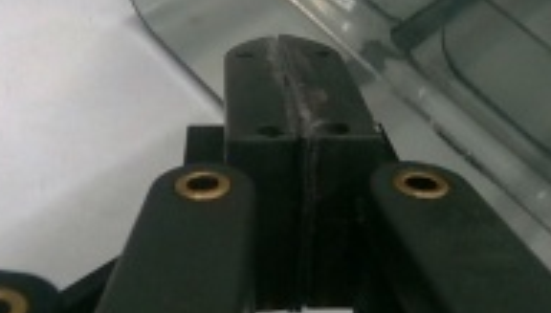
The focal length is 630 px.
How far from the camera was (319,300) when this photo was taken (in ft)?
0.285

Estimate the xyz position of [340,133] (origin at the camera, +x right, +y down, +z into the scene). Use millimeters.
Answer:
(8, -3, 83)

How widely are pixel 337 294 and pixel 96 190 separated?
0.068 meters

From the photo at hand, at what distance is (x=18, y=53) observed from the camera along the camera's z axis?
147mm

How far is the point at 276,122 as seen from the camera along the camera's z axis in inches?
3.33

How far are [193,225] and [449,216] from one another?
0.093ft

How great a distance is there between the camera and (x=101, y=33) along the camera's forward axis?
6.17 inches

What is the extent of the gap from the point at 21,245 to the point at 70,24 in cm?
6.1

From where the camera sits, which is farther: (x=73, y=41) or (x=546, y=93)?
(x=546, y=93)

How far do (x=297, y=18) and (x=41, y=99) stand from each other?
67 mm

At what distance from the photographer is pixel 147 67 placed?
0.507ft

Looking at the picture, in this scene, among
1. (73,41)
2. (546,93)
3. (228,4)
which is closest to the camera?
(228,4)

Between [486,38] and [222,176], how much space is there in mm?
138

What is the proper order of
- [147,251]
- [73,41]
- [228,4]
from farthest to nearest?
[73,41] → [228,4] → [147,251]

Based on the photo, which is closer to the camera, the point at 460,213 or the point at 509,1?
the point at 460,213

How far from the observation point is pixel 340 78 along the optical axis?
9.7 centimetres

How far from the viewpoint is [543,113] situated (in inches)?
7.00

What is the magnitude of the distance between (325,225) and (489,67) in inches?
4.67

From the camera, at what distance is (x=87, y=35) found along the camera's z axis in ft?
0.510

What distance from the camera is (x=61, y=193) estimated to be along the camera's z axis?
0.432ft

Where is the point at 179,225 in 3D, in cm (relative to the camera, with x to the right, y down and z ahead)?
(-1.1, 0.8, 6.9)

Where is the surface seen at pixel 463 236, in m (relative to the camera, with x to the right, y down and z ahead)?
(0.020, 0.008, 0.067)
